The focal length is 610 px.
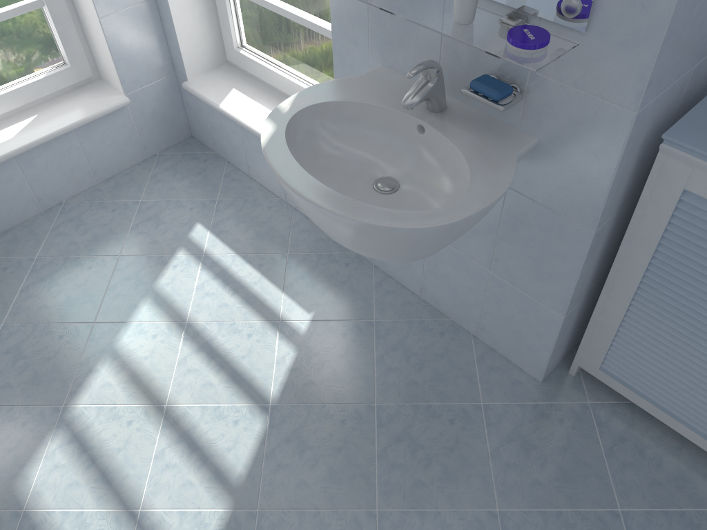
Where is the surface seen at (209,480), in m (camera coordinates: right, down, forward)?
(-0.42, 0.63, 1.77)

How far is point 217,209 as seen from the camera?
2584 mm

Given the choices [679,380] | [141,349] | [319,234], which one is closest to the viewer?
[679,380]

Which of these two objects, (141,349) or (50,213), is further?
(50,213)

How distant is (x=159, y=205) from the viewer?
2611mm

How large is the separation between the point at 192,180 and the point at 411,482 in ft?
5.41

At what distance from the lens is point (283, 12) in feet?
7.38

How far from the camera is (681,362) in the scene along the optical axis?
1.63m

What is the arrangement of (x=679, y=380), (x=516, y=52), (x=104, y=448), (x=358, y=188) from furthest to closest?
(x=104, y=448), (x=679, y=380), (x=358, y=188), (x=516, y=52)

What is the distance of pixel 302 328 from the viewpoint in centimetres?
214

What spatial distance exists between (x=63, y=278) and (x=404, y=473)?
149 cm

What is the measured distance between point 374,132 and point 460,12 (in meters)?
0.43

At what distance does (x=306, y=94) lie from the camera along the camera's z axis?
161 centimetres

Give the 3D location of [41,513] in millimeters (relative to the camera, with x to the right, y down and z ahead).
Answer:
(-878, 699, 1724)

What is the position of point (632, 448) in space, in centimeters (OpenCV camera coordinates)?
(82, 54, 180)

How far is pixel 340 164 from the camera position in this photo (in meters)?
1.61

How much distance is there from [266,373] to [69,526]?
70cm

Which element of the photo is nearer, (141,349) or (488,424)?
(488,424)

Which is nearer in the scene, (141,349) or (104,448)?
(104,448)

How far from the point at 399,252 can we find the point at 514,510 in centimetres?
84

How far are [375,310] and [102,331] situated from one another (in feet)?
3.17

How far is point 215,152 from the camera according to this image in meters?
2.86

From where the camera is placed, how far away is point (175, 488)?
1.76 m
